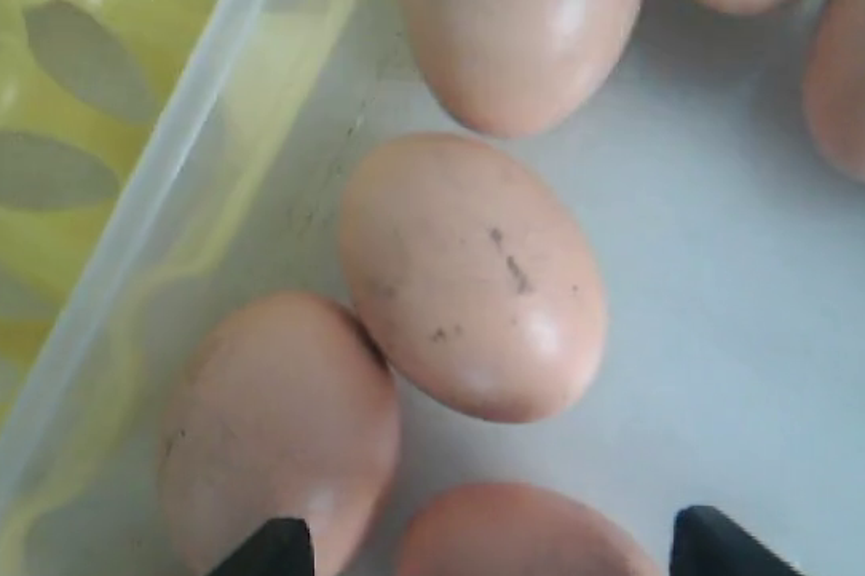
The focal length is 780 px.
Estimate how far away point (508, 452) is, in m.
0.18
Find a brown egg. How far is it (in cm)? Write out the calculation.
Location: (471, 270)
Edge pixels: (376, 149), (568, 404)
Size in pixels = sqrt((568 - 376)^2 + (404 - 149)^2) = 319 px
Actual size: about 5.7 cm
Depth = focal length * actual size / size in pixels = 780 * 5.7 / 319 = 13.9 cm
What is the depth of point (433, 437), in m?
0.18
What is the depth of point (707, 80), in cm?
17.5
